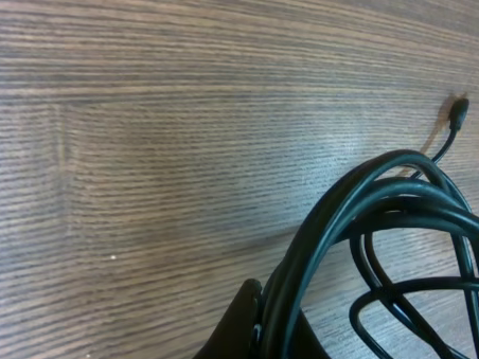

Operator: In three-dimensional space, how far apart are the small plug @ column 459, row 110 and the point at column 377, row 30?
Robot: Roughly 8.0 cm in a straight line.
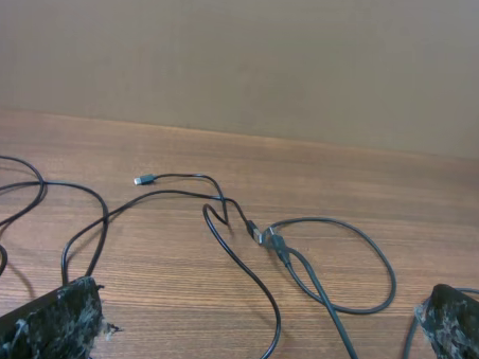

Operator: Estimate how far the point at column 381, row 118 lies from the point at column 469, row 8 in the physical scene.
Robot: Straight line: 22.0 cm.
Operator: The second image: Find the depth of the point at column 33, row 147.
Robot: The depth is 50.2 cm.
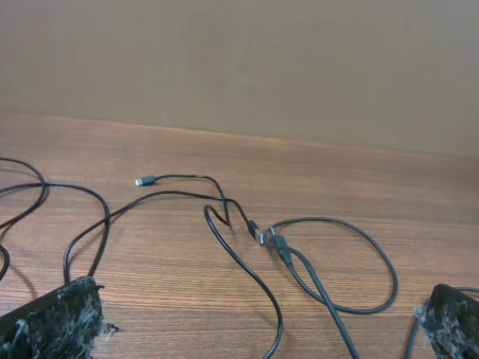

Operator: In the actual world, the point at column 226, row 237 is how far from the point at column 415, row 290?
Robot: Roughly 20.5 cm in a straight line.
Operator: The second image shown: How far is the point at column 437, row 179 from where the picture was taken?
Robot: Roughly 56.8 cm from the viewpoint.
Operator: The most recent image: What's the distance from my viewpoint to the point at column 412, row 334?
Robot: The point at column 412, row 334 sits about 29.1 cm away.
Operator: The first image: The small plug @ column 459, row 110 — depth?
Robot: I'd say 20.6 cm.
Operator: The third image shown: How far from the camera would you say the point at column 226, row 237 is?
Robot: Close to 38.0 cm.
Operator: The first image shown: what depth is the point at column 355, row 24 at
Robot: Maybe 16.9 cm.
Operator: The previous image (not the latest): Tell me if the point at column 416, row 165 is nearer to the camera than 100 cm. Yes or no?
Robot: yes
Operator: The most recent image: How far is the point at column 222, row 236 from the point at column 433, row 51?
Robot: I'd say 48.0 cm.
